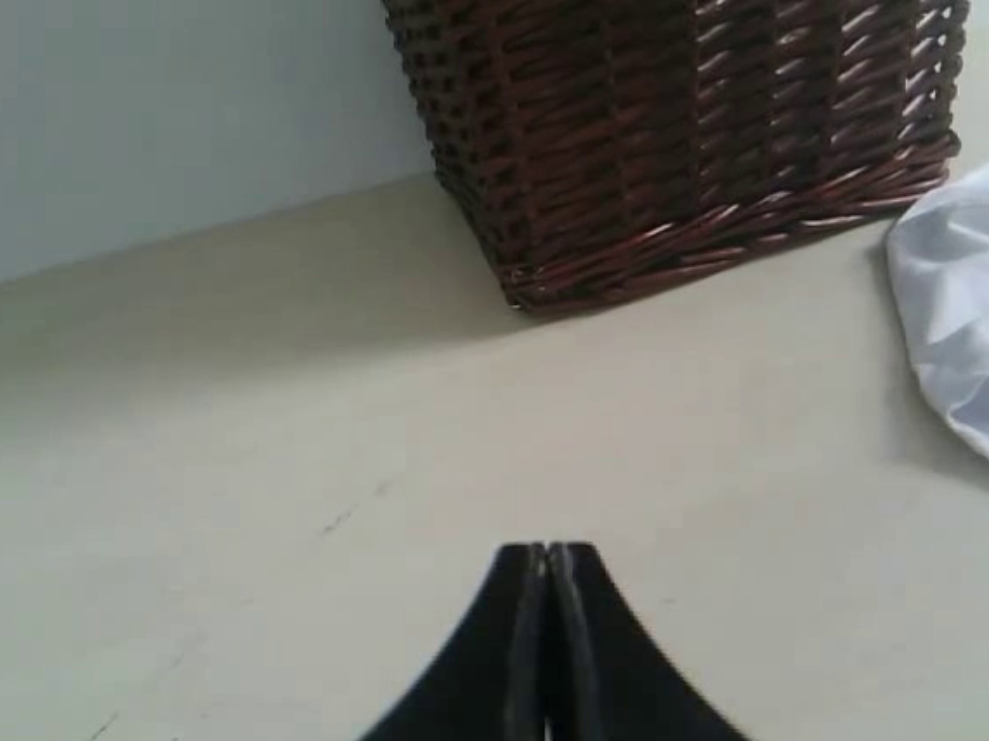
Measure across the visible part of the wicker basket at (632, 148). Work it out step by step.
Physical size: about 31.5 cm
Edges: (434, 155), (951, 155)
Size in pixels = 951 - 434 = 517 px
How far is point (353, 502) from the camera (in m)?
0.380
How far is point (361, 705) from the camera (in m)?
0.298
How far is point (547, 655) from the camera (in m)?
0.097
